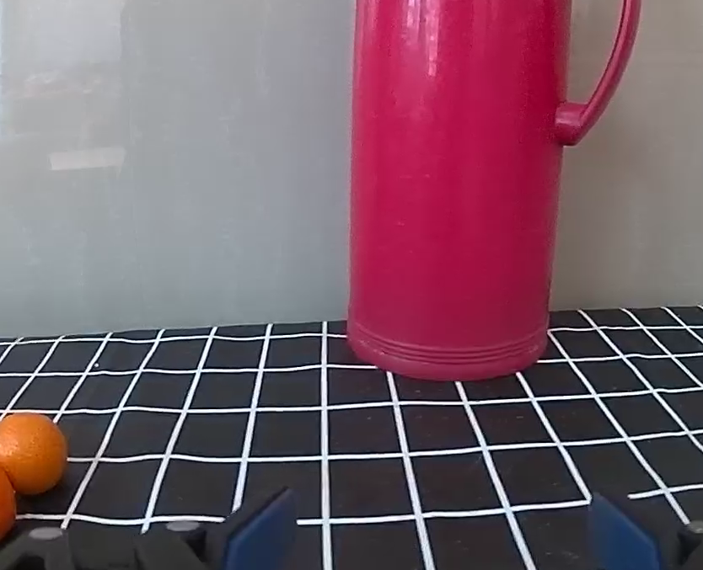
Measured from the camera, the closer of the spot at (619, 255) and the spot at (437, 101) is the spot at (437, 101).
In this photo, of the spot at (214, 88) and the spot at (667, 434), the one closer to the camera is the spot at (667, 434).
In camera coordinates, the spot at (443, 4) has a depth of 12.4 in.
The depth at the spot at (48, 197) is 17.5 in.
Measured from the camera, the spot at (404, 210) is 14.1 in away.
As the crow flies, the spot at (667, 434) to the spot at (214, 88) is 14.6 in.
Going straight from the spot at (404, 210) to the spot at (619, 255) covers 8.8 in.
